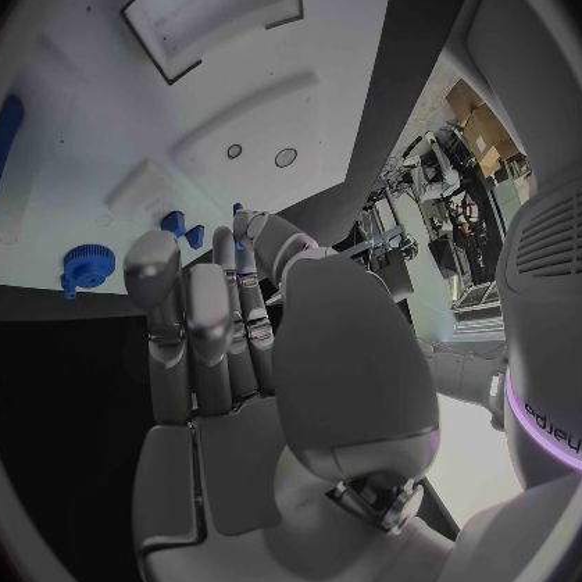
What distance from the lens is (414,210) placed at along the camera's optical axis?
2630mm

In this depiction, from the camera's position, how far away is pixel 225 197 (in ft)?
0.58

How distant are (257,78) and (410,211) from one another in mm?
3416

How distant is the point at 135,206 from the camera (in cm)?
11.9

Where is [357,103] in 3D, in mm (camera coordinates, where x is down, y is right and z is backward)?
(-135, 60, -128)

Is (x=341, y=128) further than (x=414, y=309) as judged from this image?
No

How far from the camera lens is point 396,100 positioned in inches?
5.28

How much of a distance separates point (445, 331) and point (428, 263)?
1.20 m

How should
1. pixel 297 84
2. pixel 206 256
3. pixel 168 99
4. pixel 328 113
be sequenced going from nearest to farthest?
1. pixel 168 99
2. pixel 297 84
3. pixel 328 113
4. pixel 206 256

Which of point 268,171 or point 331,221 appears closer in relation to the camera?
point 268,171

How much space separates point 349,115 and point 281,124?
0.234ft

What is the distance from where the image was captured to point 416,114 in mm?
1258

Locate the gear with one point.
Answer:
[86, 260]

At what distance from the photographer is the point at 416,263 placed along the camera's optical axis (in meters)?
2.82

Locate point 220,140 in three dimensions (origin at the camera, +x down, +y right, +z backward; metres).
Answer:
(-0.086, -0.051, -0.112)

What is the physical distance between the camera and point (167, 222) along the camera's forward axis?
0.495ft

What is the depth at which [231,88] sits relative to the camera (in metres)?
0.09

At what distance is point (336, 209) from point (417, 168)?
258.8 centimetres
